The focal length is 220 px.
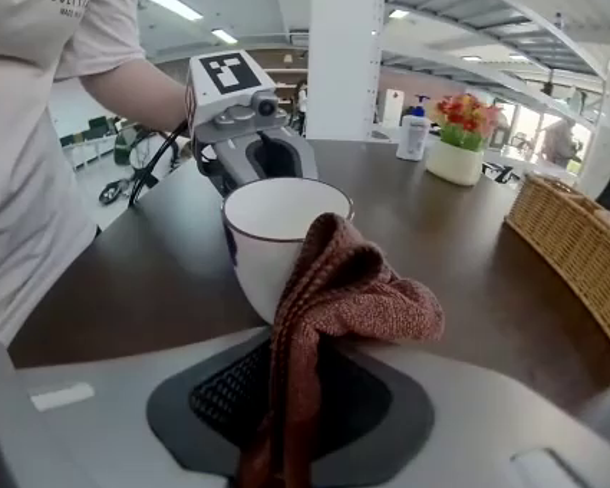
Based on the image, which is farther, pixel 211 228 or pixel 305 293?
pixel 211 228

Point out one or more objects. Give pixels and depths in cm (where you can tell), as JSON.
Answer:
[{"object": "mug", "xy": [273, 240]}, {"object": "cloth", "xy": [332, 323], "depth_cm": 9.0}]

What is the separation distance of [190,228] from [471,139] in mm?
529

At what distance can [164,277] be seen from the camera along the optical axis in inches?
7.45

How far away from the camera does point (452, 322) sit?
0.163m

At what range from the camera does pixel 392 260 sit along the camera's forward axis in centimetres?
22.4

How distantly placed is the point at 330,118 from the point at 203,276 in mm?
792

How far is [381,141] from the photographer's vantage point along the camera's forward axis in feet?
2.806

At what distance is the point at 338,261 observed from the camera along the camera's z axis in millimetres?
93

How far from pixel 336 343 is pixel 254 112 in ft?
0.690

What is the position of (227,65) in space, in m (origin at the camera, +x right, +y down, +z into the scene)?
(-0.077, -0.176, 0.166)

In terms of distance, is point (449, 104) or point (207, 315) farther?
point (449, 104)

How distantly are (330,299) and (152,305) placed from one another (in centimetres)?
16.3

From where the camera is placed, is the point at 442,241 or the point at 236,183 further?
the point at 442,241

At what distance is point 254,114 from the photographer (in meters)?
0.190

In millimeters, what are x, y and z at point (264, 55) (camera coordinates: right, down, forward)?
(-863, -4043, 3620)

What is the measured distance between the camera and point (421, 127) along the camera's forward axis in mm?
463

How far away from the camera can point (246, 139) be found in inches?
7.58
